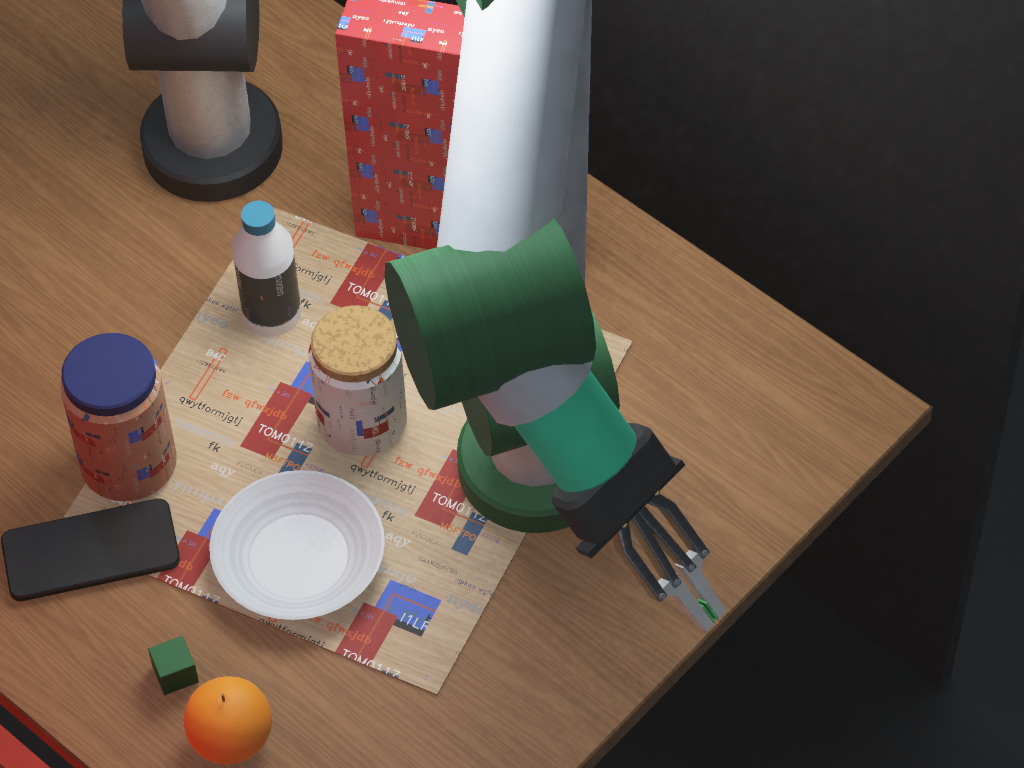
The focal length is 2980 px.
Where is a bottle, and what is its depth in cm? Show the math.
Position in the image: (266, 272)
Endpoints: (236, 272), (295, 264)
Apparent span = sqrt((295 - 236)**2 + (272 - 264)**2) = 60 px
Physical span ~ 5.5 cm
Distance from the camera = focal length * physical span / apparent span = 2980 * 5.5 / 60 = 273.2 cm
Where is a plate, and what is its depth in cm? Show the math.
Position in the image: (297, 545)
Endpoints: (210, 545), (384, 545)
Apparent span = 384 - 210 = 174 px
Physical span ~ 15.4 cm
Distance from the camera = focal length * physical span / apparent span = 2980 * 15.4 / 174 = 263.7 cm
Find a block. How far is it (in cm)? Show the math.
Position in the image: (173, 665)
Endpoints: (164, 642), (182, 688)
Apparent span = sqrt((182 - 164)**2 + (688 - 642)**2) = 49 px
Physical span ~ 4.3 cm
Distance from the camera = focal length * physical span / apparent span = 2980 * 4.3 / 49 = 261.5 cm
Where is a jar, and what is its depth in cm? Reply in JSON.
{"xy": [357, 380], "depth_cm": 260.3}
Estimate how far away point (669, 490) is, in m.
2.679
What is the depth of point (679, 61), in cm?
285.4
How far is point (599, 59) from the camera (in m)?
2.954
